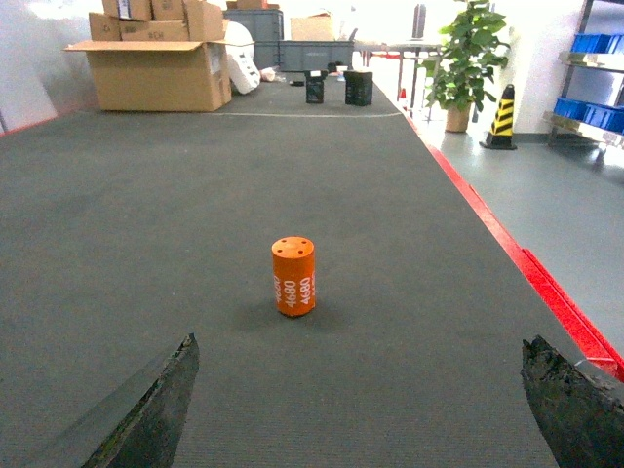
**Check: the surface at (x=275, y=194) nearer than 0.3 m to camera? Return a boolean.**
False

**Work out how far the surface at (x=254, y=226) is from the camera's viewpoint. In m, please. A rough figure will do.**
0.64 m.

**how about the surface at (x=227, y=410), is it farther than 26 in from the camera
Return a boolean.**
False

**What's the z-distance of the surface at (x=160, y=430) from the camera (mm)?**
79 mm.

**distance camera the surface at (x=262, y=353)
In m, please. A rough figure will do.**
0.38 m.

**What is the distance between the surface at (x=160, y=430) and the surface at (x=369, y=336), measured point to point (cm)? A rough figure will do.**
34 cm.

